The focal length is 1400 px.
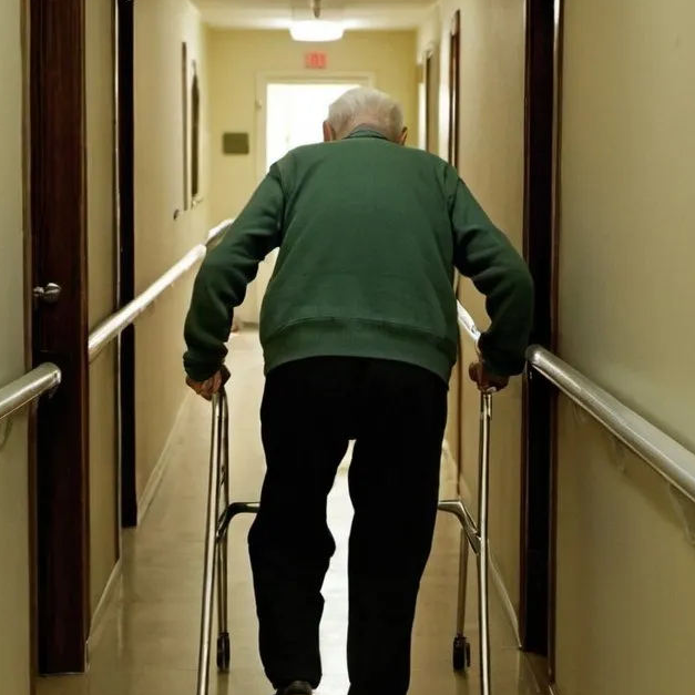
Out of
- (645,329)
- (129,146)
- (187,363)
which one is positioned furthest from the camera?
(129,146)

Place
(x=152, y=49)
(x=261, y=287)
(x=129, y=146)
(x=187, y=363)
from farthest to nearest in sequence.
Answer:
(x=261, y=287) → (x=152, y=49) → (x=129, y=146) → (x=187, y=363)

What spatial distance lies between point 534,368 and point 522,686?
2.88 feet

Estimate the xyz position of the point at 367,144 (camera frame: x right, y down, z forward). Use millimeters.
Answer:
(46, -471, 3247)

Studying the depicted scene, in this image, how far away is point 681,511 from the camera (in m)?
2.18

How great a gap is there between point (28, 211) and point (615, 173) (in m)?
1.28

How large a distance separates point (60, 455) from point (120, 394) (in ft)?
3.48

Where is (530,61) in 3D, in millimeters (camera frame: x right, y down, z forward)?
(518, -812, 3991)

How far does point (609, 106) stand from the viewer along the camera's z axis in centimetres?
293

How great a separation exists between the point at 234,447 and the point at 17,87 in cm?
417

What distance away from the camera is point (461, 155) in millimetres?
6278

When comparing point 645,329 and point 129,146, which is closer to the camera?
point 645,329

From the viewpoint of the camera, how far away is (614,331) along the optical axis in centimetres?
284

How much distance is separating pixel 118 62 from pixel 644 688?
9.90ft

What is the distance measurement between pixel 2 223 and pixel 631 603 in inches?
57.5

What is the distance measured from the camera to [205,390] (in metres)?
3.31

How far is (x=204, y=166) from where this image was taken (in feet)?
33.4

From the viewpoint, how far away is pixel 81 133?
12.1 ft

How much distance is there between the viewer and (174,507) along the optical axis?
581 centimetres

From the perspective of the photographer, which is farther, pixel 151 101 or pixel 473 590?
pixel 151 101

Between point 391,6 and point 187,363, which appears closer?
point 187,363

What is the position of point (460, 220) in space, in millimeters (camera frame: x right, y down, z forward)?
(259, -292, 3223)

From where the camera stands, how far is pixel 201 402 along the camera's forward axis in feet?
28.4
